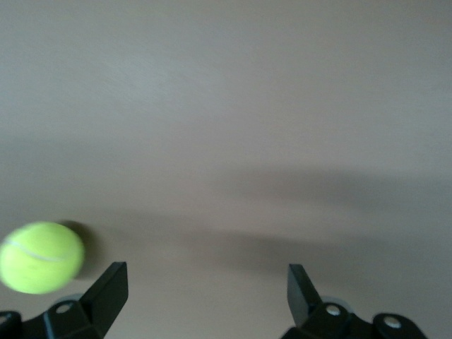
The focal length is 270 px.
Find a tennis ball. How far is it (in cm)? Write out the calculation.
Pixel: (41, 254)
Edge pixels: (42, 222), (42, 293)
Apparent size = 293 − 222 = 71 px
Real size ≈ 6.4 cm
Distance = focal length × real size ÷ apparent size = 270 × 6.4 ÷ 71 = 24.3 cm
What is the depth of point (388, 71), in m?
0.238
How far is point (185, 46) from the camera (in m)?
0.248
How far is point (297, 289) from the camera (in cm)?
12.6
